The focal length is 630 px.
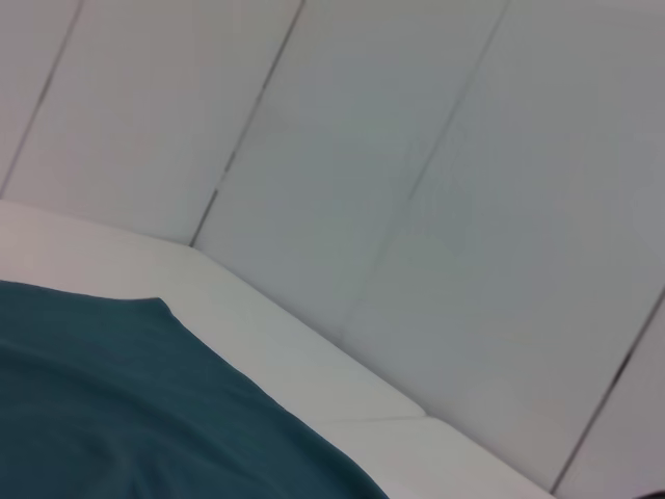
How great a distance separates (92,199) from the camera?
104.7cm

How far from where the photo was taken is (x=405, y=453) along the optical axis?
2.353 feet

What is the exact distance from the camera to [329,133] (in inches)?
44.61

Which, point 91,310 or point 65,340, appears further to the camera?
point 91,310

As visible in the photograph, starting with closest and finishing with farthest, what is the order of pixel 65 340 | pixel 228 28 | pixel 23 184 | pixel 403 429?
pixel 65 340, pixel 403 429, pixel 23 184, pixel 228 28

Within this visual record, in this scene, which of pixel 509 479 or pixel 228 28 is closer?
pixel 509 479

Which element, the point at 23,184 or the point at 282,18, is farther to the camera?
the point at 282,18

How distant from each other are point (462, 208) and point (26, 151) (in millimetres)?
654

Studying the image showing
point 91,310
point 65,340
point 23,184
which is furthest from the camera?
point 23,184

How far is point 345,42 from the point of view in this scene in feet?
3.77

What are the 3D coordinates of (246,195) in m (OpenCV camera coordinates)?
(-0.150, -0.111, 1.210)

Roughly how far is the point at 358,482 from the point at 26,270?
17.00 inches

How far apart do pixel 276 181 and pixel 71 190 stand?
0.36 meters

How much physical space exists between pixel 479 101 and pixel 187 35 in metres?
0.49

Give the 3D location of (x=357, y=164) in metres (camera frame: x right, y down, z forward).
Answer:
(0.056, -0.154, 1.089)

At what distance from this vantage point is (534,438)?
85.6 cm

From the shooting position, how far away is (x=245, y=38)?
1.15 metres

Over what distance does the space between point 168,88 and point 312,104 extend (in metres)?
0.26

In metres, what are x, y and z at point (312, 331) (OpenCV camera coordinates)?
(-0.022, 0.129, 1.055)

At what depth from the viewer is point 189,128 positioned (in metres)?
1.14

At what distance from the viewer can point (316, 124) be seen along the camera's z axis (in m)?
1.15

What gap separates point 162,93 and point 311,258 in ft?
1.23

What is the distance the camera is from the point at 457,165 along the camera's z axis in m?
0.99
